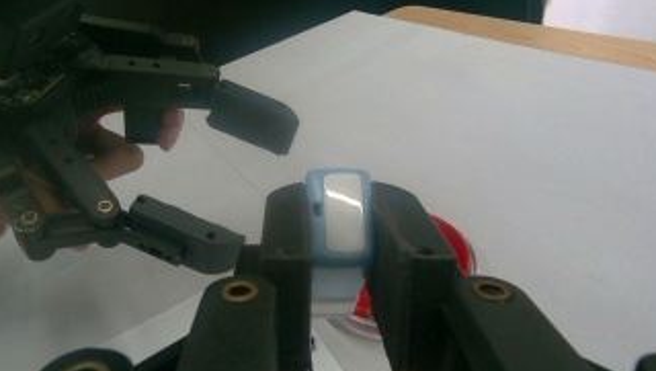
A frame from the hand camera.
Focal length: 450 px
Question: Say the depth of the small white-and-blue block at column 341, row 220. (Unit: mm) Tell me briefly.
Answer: Depth: 93 millimetres.

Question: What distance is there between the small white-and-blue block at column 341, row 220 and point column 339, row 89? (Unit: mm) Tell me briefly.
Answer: roughly 357 millimetres

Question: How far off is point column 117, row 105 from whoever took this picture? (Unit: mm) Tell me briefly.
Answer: 182 millimetres from the camera.

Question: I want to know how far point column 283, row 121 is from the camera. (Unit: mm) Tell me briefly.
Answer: It's about 191 millimetres away.

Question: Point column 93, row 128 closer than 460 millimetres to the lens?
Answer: yes

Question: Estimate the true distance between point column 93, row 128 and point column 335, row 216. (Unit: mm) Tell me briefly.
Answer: It's about 157 millimetres.

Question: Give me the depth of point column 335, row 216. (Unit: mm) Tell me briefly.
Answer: Depth: 93 millimetres.

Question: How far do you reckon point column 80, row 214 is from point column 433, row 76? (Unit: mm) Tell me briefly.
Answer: About 350 millimetres.

